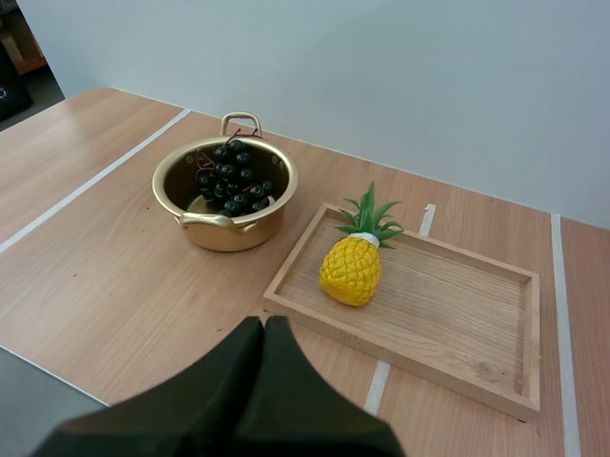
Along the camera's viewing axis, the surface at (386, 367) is 34.8cm out.
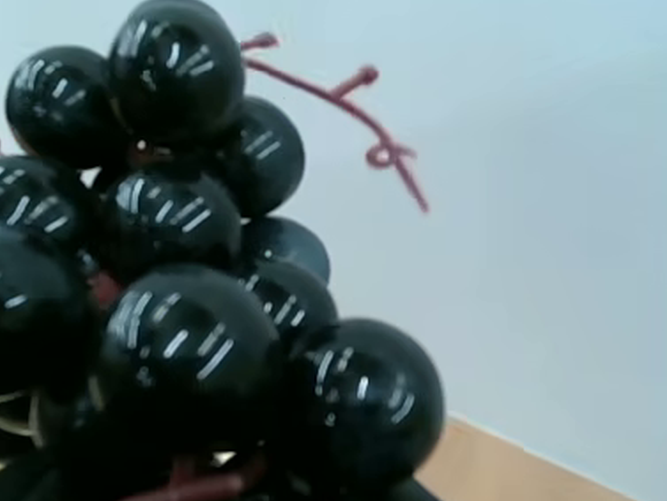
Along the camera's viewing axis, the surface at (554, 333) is 40.6cm out.
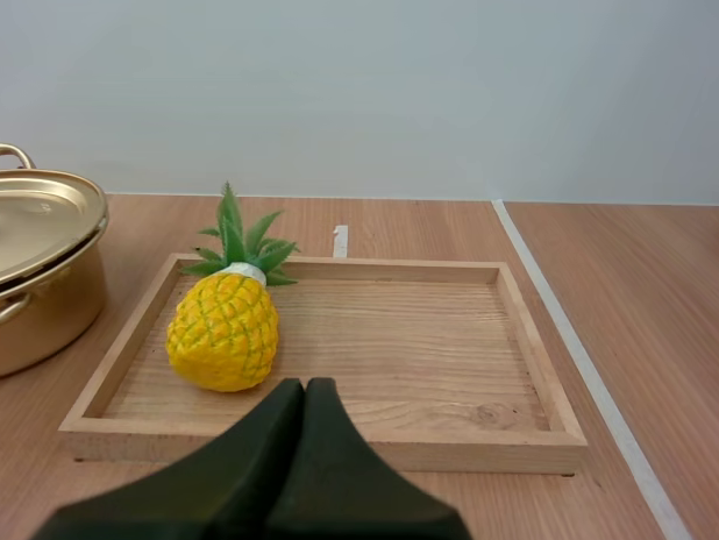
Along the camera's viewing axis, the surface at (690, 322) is 32.9cm out.
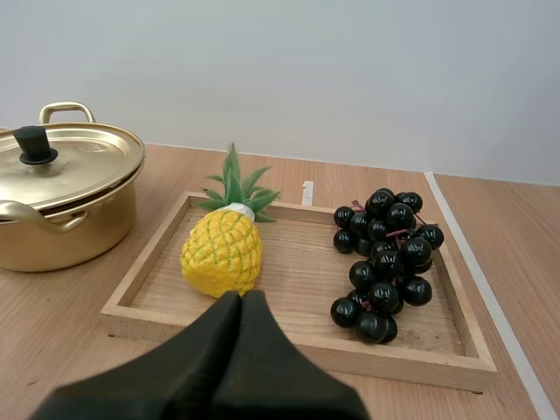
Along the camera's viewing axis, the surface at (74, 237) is 26.9cm out.
